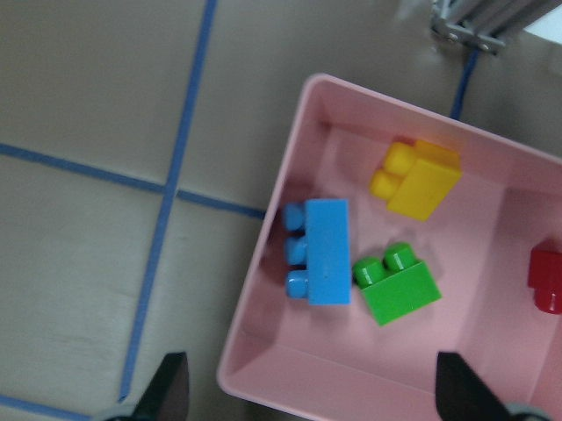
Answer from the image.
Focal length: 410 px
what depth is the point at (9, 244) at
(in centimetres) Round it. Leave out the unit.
41
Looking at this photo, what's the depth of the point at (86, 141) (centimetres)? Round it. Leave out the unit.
40
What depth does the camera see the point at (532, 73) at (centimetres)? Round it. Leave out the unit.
41
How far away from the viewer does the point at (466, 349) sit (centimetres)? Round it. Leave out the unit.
43
